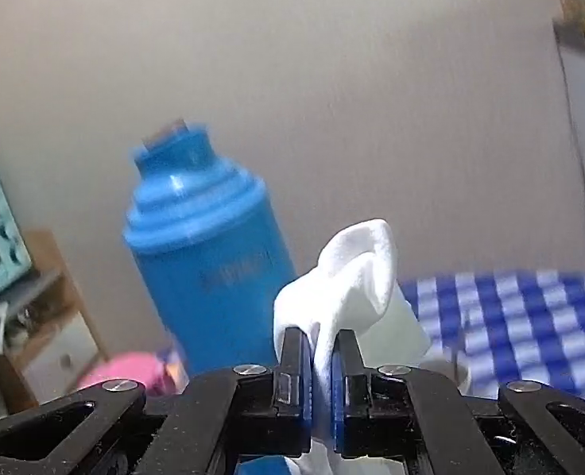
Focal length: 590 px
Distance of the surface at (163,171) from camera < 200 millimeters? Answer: No
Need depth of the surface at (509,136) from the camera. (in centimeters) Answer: ~109.1 centimeters
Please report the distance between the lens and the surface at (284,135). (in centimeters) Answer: ~119.2 centimeters
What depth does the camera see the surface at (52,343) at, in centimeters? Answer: ~132.7 centimeters
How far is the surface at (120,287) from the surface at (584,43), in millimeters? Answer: ~1151 millimeters
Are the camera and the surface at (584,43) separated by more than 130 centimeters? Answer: No
